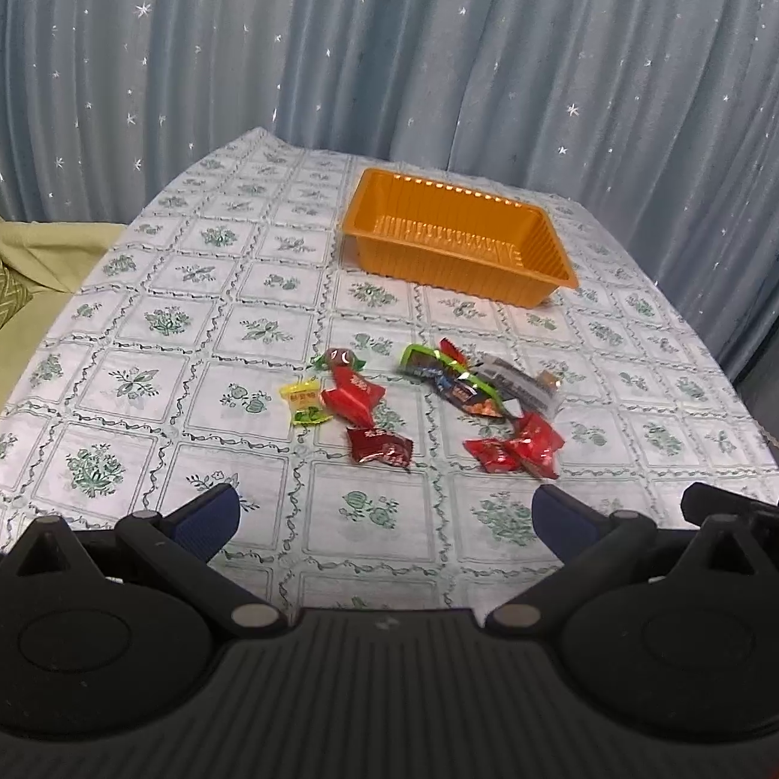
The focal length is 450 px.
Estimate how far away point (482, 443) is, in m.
0.346
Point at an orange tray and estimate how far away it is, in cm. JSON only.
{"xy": [516, 253], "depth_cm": 62.2}
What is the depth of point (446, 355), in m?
0.410
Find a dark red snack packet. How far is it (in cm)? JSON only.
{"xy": [369, 444], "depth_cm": 32.2}
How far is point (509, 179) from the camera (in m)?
0.961
